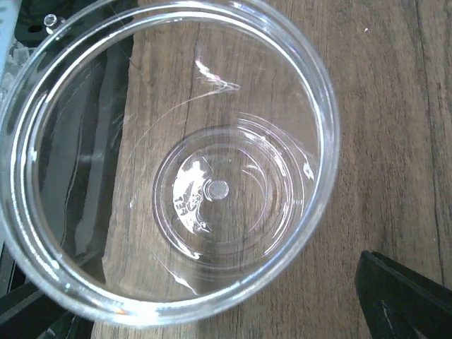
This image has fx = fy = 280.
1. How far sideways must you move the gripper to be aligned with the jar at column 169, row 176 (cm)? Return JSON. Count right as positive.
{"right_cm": -3.5}
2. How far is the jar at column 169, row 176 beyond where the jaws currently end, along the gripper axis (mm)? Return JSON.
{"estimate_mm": 75}
